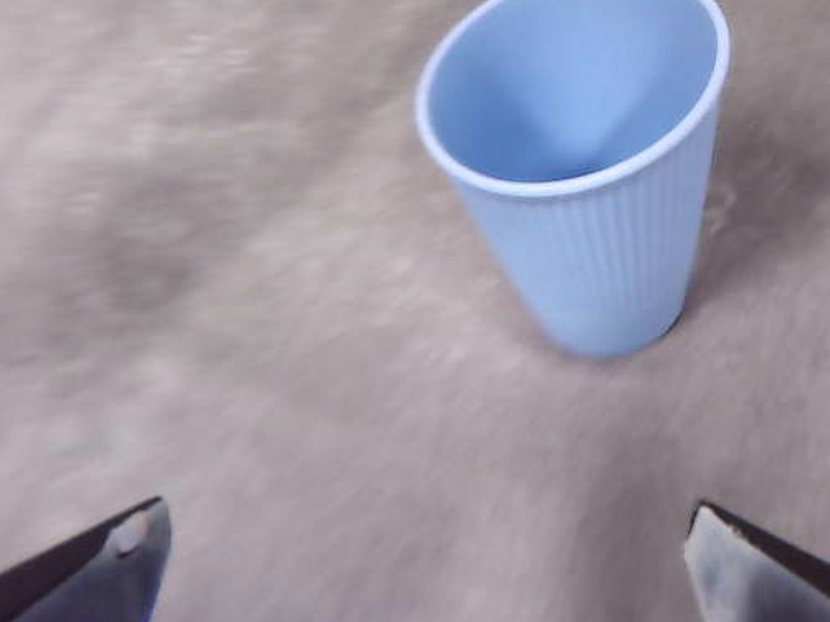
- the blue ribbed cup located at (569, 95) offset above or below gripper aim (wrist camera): 7 centimetres up
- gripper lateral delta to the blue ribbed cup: 5 centimetres right
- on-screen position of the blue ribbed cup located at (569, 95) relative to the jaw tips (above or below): above
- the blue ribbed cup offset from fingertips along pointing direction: 15 centimetres
